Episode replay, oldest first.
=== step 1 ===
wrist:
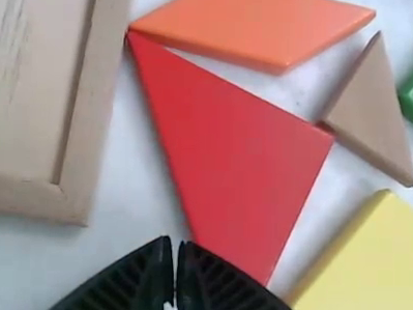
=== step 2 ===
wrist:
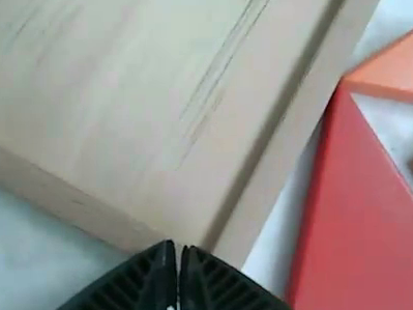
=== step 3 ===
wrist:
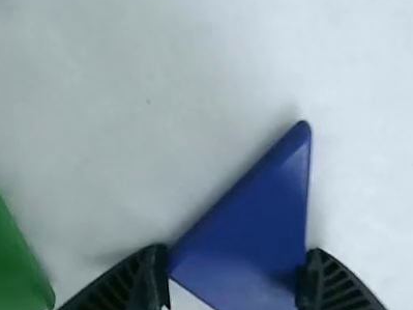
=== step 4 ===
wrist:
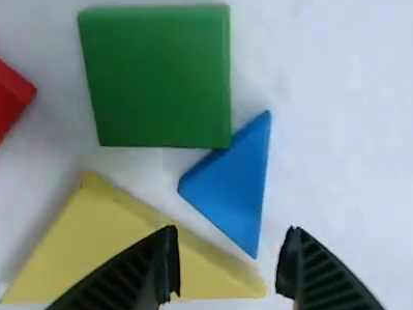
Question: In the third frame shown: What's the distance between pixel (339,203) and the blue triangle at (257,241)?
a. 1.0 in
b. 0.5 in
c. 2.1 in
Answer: a

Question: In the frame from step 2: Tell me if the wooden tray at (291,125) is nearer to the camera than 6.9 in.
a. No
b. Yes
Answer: b

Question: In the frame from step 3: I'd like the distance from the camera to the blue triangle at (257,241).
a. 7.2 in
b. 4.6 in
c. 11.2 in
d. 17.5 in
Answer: b

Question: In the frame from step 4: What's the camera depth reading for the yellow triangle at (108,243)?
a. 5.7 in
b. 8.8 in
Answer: a

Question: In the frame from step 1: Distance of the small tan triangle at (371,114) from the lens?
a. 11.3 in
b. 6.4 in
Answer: b

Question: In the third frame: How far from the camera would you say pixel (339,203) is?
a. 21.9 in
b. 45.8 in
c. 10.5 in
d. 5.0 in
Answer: d

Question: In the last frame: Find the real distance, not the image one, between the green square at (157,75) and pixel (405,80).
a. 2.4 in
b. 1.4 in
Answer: a

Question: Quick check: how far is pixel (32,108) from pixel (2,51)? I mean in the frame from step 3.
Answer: 0.6 in

